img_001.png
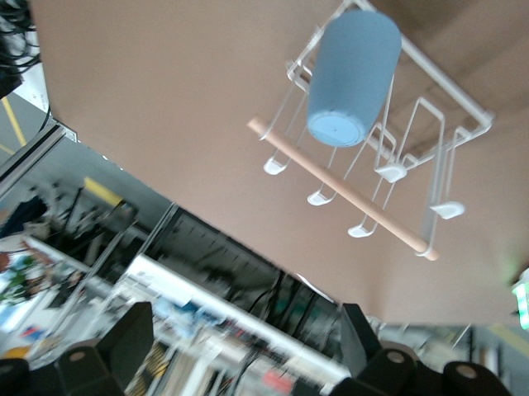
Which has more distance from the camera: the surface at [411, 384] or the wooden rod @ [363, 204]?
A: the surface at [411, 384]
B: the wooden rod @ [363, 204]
B: the wooden rod @ [363, 204]
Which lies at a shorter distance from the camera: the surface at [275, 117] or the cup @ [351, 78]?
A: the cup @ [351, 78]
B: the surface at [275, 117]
A: the cup @ [351, 78]
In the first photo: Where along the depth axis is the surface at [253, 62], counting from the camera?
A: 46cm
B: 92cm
A: 46cm
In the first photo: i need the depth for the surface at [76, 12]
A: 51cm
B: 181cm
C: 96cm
A: 51cm
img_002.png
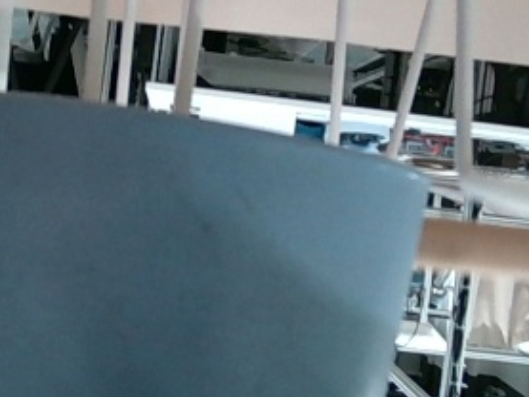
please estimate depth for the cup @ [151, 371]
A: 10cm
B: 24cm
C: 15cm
A: 10cm
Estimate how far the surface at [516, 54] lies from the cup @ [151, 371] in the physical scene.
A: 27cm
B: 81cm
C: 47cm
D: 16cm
B: 81cm
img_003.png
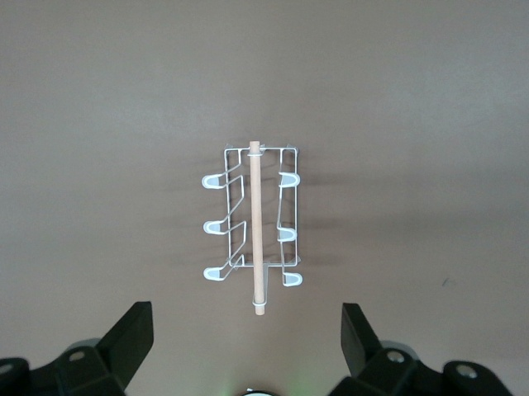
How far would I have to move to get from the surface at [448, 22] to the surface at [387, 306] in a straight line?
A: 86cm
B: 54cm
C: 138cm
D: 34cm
B: 54cm
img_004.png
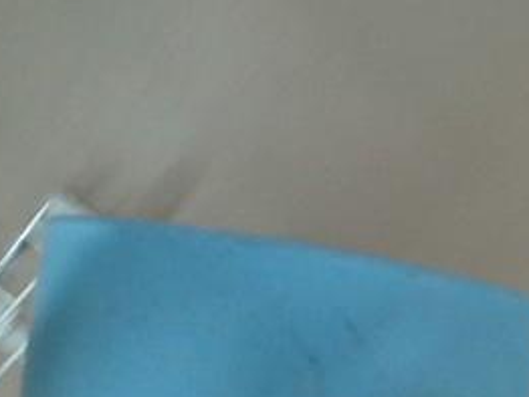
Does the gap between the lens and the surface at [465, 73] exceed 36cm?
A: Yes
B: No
A: Yes
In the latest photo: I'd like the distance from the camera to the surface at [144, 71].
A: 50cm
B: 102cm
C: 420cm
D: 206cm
A: 50cm
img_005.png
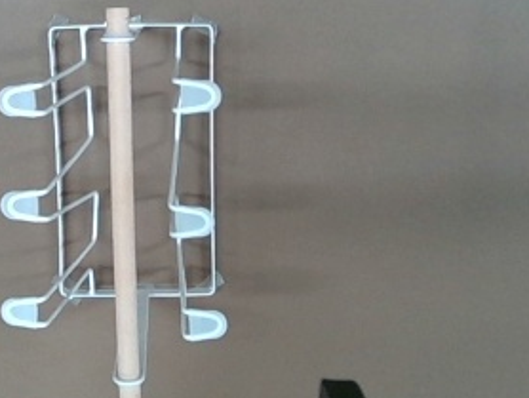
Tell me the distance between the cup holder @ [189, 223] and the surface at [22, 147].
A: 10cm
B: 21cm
B: 21cm
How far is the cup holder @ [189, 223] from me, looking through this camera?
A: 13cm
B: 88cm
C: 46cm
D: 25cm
C: 46cm
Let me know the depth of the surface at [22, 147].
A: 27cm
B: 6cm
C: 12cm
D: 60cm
D: 60cm
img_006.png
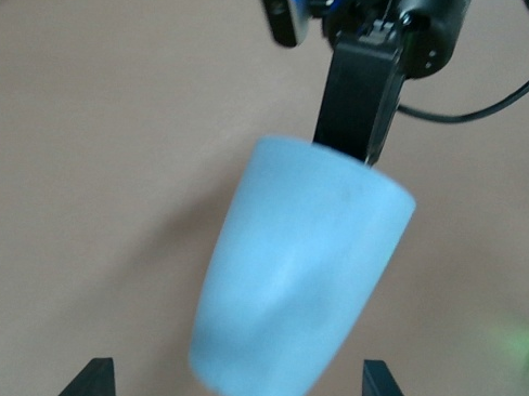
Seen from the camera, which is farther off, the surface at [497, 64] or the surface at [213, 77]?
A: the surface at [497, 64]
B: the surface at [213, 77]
A: the surface at [497, 64]
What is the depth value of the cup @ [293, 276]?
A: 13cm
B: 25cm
B: 25cm
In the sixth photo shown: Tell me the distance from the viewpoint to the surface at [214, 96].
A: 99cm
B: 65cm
B: 65cm
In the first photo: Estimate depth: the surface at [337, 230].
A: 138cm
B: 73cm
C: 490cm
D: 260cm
B: 73cm
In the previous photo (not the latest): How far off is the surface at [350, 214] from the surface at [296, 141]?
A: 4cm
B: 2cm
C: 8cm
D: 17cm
C: 8cm
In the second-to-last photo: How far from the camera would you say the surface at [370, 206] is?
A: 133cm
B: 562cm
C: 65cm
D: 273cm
C: 65cm
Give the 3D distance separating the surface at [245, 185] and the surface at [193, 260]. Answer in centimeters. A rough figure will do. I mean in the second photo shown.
1cm
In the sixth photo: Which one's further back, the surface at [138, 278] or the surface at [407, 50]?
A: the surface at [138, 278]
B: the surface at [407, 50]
A: the surface at [138, 278]
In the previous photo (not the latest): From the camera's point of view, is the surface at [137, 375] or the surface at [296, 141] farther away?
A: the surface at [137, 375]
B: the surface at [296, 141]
B: the surface at [296, 141]
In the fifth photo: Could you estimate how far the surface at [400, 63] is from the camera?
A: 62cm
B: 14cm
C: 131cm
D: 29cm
A: 62cm
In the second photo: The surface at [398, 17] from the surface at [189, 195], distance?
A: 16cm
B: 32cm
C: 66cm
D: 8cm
C: 66cm
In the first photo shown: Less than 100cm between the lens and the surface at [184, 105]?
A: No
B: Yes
B: Yes
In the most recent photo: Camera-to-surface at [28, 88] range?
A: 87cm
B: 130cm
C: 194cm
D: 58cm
D: 58cm
